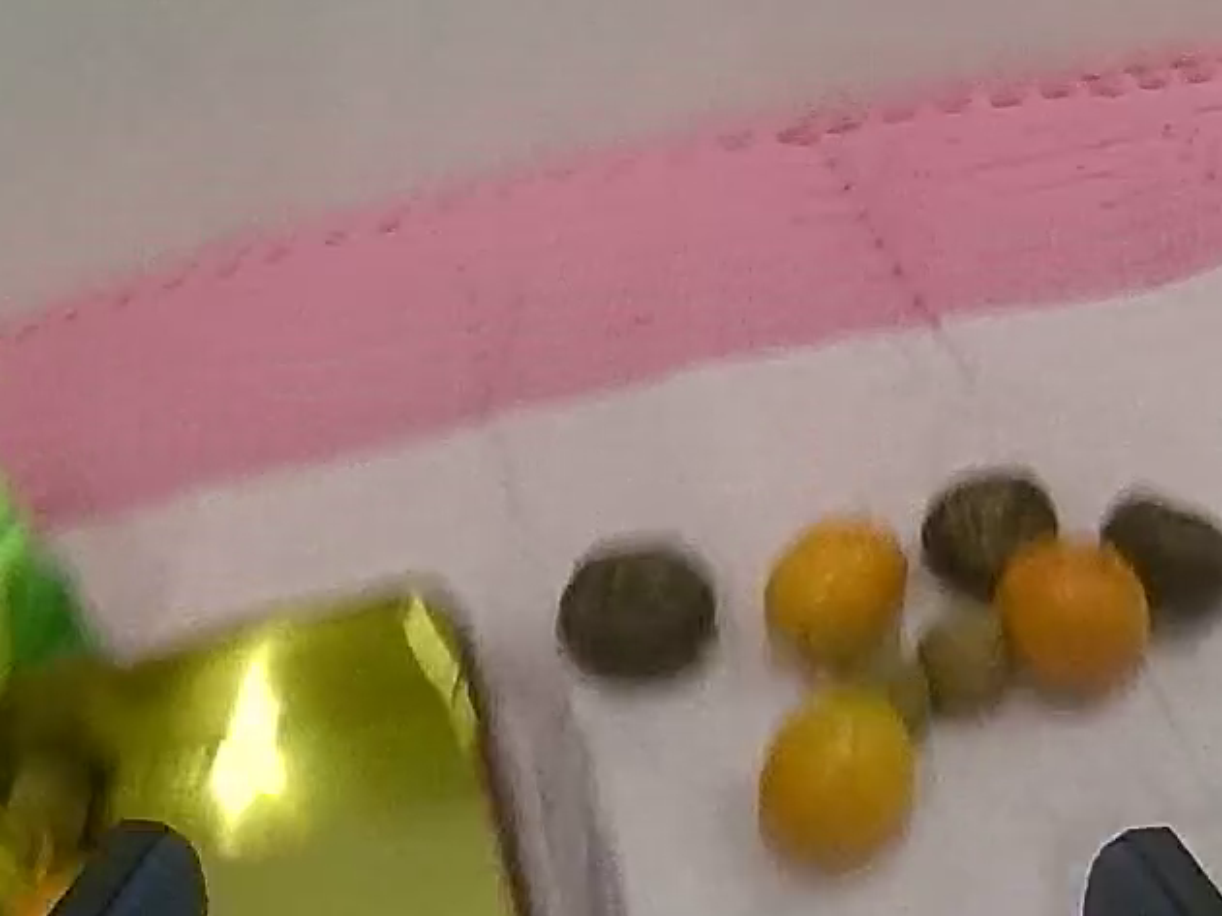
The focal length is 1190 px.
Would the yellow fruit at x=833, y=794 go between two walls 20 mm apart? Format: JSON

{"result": false}

